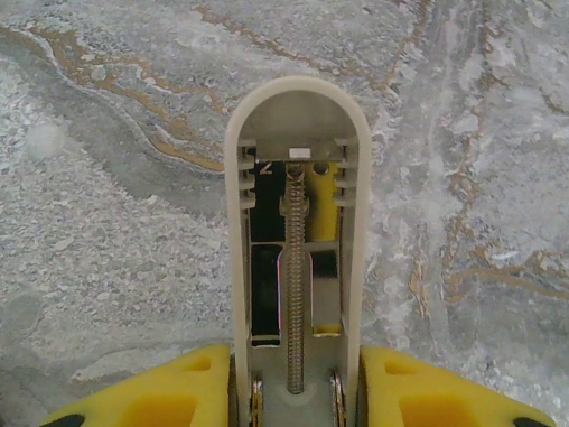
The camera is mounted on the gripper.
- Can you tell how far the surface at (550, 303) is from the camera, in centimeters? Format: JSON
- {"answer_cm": 15.2}
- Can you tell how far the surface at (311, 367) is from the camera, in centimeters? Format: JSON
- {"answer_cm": 8.1}
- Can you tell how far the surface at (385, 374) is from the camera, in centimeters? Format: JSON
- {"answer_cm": 7.6}
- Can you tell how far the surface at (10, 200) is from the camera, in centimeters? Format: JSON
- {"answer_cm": 13.7}
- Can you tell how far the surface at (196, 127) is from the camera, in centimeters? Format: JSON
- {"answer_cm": 14.9}
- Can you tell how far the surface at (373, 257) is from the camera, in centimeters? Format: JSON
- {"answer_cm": 14.8}
